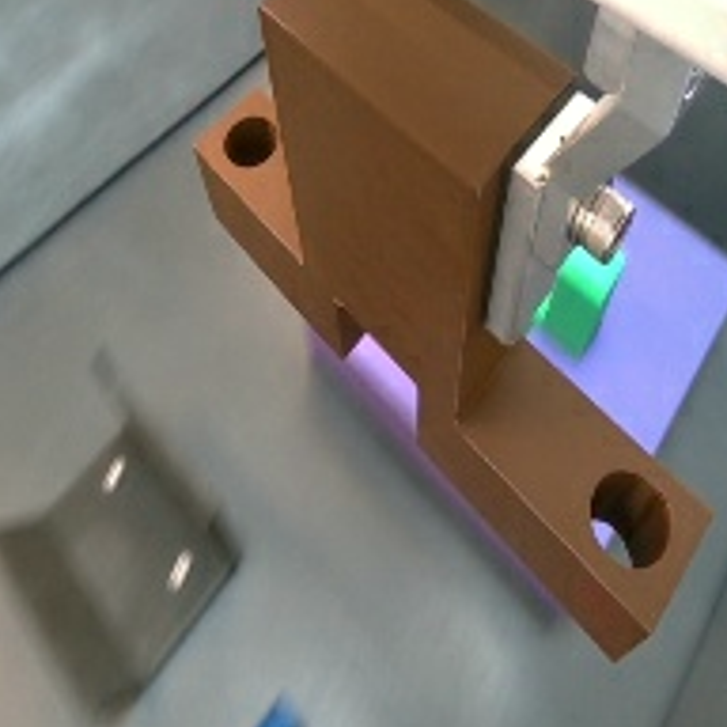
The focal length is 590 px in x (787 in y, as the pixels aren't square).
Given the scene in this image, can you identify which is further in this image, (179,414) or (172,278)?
(172,278)

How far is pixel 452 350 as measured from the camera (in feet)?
0.444

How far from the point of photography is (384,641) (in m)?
0.383

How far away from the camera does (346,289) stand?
0.544 ft

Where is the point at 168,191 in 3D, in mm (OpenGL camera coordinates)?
(-176, 117, -532)

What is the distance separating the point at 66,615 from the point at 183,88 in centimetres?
36.6

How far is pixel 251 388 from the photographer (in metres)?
0.454

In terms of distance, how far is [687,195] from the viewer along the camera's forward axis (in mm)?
501

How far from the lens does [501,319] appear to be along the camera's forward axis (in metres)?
0.127

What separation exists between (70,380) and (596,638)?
41.6cm

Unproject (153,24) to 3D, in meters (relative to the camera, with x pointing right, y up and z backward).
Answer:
(-0.195, 0.237, -0.541)

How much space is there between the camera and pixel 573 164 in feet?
0.327

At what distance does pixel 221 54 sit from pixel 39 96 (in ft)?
0.544

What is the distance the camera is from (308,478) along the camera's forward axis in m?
0.426

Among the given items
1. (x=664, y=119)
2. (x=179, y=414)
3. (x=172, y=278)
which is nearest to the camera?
(x=664, y=119)

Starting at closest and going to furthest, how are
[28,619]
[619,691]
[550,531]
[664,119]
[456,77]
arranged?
1. [664,119]
2. [456,77]
3. [550,531]
4. [619,691]
5. [28,619]

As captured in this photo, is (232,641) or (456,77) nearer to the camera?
(456,77)

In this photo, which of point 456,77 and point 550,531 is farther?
point 550,531

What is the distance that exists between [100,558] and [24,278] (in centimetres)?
21.1

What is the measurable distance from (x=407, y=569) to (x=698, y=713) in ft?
0.598

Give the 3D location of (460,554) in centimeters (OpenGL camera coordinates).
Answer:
(6.5, -9.7, -40.3)

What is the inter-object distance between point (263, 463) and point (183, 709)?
12.7cm

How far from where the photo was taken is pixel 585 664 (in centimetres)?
37.4
